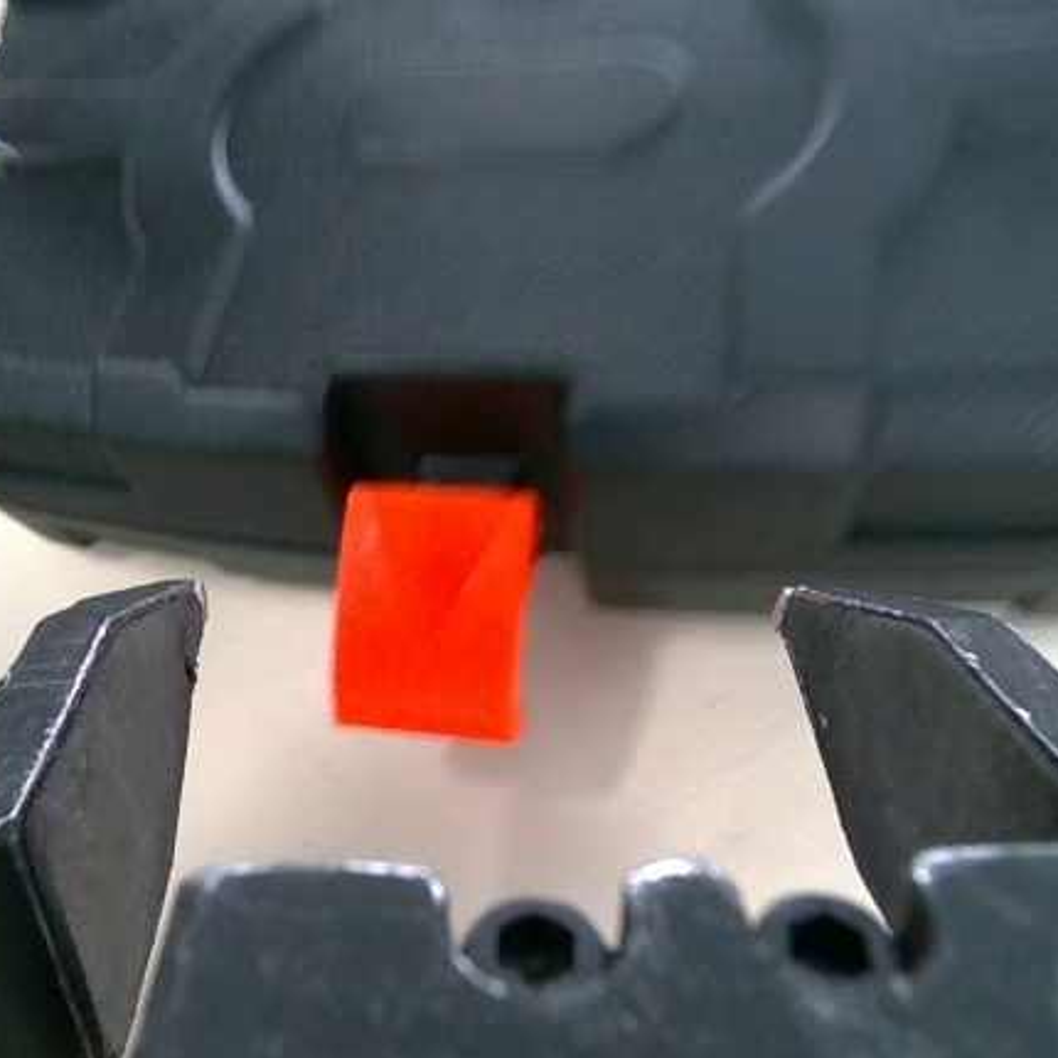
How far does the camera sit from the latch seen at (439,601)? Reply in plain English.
About 5.5 inches.
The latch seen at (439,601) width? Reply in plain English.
That'd be about 1.1 inches.
